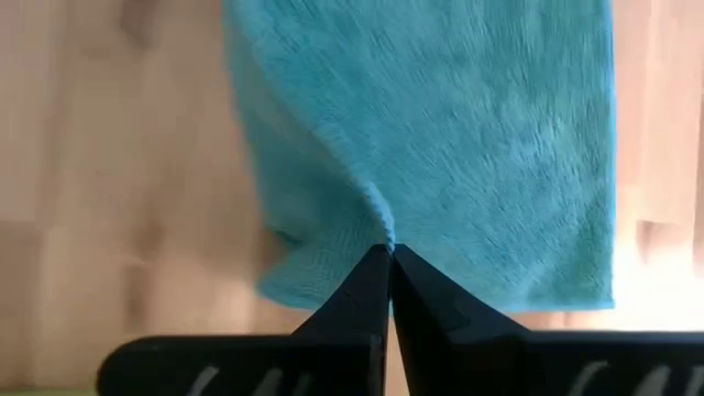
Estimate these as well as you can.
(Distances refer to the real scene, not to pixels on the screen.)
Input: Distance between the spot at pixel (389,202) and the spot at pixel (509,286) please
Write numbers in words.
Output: eight centimetres
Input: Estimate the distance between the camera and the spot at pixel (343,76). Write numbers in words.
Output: eighteen centimetres
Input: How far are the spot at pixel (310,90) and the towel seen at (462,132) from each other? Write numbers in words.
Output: eight centimetres
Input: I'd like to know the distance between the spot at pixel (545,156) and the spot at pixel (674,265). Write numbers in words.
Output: twelve centimetres
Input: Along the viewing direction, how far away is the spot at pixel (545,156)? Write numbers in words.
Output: twenty centimetres
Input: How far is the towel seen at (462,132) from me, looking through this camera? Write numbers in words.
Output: nineteen centimetres
